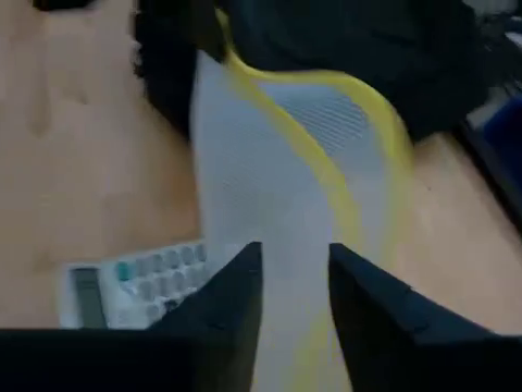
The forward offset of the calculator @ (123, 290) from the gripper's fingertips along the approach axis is 175 mm.
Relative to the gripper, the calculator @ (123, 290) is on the left.
